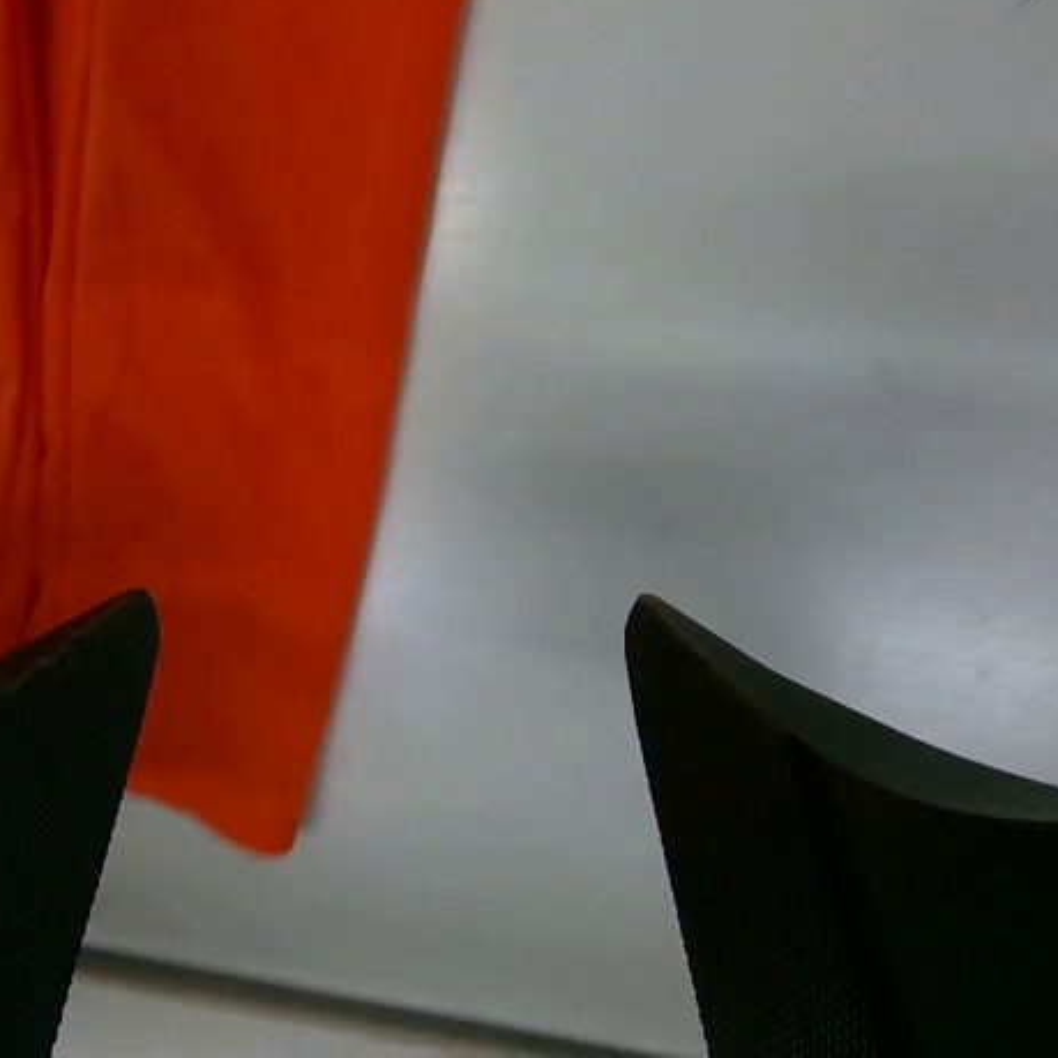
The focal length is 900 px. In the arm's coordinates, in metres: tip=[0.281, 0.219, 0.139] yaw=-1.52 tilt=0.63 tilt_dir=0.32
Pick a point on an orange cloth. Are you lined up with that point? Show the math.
Orange cloth: pixel (72, 217)
Going straight down, the gripper lands at: (495, 459)
Gap right in the image ≈ -0.122 m
Gap up in the image ≈ 0.070 m
Image right, in the arm's axes = (cos(yaw), sin(yaw)) = (cos(-1.52), sin(-1.52)) = (0.051, -0.999)
Image up, in the arm's axes = (-sin(yaw), cos(yaw)) = (0.999, 0.051)
Move = gap right * image right + gap up * image up = -0.122 * (0.051, -0.999) + 0.070 * (0.999, 0.051) = (0.064, 0.125) m
Goal = tip + move = (0.281, 0.219) + (0.064, 0.125) = (0.345, 0.344) m
Distance to move = sqrt(0.064^2 + 0.125^2) = 0.140 m
Lined up (within 0.02 m)? 0.140 >= 0.02, so no
